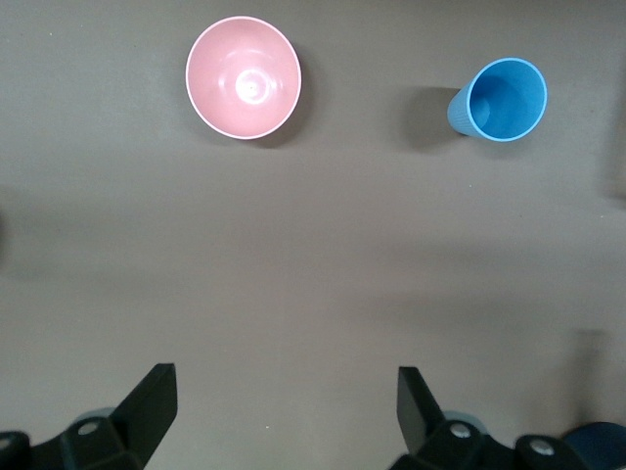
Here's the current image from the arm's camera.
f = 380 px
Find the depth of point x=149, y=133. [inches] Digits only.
20.0

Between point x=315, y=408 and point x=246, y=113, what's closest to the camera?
point x=246, y=113

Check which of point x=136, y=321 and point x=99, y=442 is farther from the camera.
point x=136, y=321

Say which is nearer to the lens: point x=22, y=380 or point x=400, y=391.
point x=400, y=391

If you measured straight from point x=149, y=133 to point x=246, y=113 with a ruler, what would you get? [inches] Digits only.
5.5

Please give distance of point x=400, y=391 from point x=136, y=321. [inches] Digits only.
20.4

